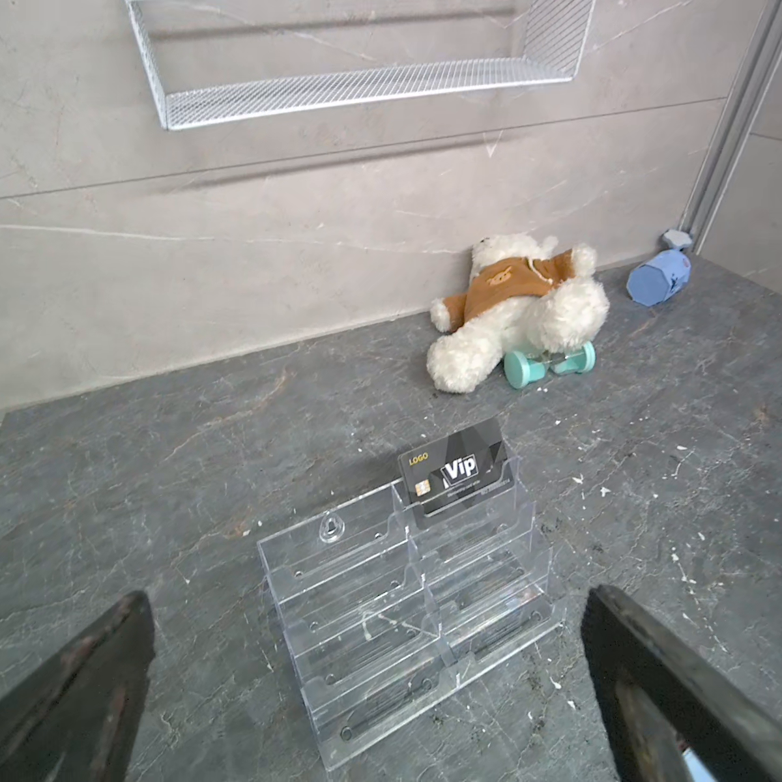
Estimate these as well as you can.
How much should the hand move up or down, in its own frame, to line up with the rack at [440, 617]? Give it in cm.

down by 23 centimeters

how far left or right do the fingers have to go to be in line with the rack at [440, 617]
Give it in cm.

right by 6 centimeters

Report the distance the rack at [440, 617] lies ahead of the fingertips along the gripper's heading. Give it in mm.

164 millimeters

